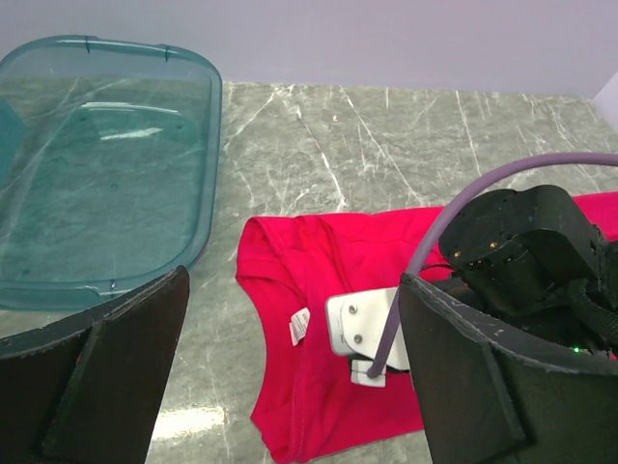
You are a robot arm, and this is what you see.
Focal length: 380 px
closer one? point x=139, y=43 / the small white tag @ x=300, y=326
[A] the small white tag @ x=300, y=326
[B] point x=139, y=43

A

